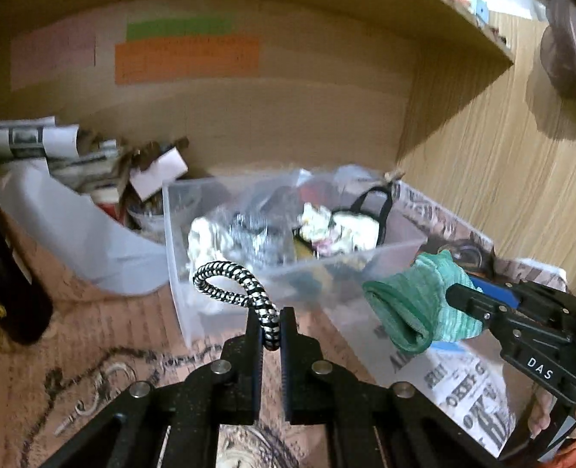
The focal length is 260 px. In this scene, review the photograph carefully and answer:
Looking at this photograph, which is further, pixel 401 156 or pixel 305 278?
pixel 401 156

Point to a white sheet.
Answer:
(36, 195)

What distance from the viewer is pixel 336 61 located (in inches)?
14.36

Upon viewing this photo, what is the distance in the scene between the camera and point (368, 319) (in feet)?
0.818

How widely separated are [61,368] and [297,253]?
0.260m

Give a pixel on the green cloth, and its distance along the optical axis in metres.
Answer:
[414, 302], 0.157 metres

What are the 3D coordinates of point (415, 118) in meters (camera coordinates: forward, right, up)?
(0.455, 0.261, 0.236)

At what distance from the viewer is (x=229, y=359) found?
84 mm

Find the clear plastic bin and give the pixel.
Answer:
[230, 311]

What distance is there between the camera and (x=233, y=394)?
6.8 centimetres

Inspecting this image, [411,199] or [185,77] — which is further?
[411,199]

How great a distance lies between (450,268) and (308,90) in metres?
0.342

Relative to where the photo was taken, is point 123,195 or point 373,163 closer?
point 123,195

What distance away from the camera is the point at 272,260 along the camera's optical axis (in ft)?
0.709

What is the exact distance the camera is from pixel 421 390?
0.596 feet

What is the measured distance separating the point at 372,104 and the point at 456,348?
423mm

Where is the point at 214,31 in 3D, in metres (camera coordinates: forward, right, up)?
(0.274, -0.094, 0.283)

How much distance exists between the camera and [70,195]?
7.91 inches

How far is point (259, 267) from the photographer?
0.699 feet

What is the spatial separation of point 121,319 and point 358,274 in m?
0.232

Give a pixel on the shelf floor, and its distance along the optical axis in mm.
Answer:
[79,367], 153 mm
